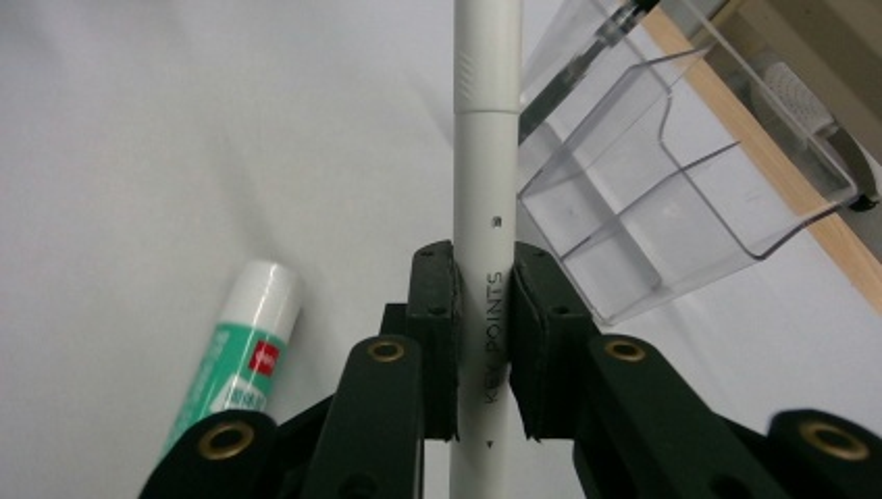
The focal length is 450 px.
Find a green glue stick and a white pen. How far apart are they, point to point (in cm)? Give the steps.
Green glue stick: pixel (231, 385), depth ~ 14.2 cm
White pen: pixel (485, 389), depth ~ 9.3 cm
Difference across the image ~ 7.7 cm
Depth difference = 14.2 - 9.3 = 4.9 cm
Total distance = sqrt(difference across the image**2 + depth difference**2) = sqrt(7.7**2 + 4.9**2) = 9.1 cm
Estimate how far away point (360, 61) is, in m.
0.261
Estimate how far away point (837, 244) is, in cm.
37.6
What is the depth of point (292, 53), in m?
0.247
